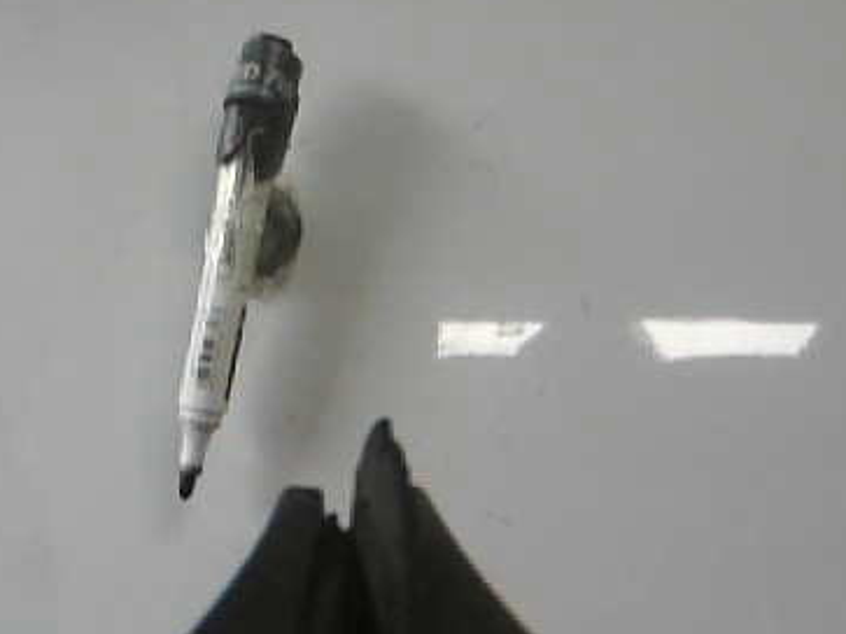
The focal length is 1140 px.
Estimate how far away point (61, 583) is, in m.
0.350
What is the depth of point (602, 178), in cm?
36.3
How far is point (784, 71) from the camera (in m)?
0.365
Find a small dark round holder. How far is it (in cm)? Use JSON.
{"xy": [278, 241], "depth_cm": 35.0}
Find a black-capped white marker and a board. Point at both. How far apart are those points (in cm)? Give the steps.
Black-capped white marker: pixel (224, 290), depth ≈ 33.6 cm
Board: pixel (777, 80), depth ≈ 36.5 cm
Difference across the image ≈ 18.5 cm
Depth difference = 36.5 - 33.6 = 2.9 cm
Straight-line distance = √(difference across the image² + depth difference²) = √(18.5² + 2.9²) = 18.7 cm
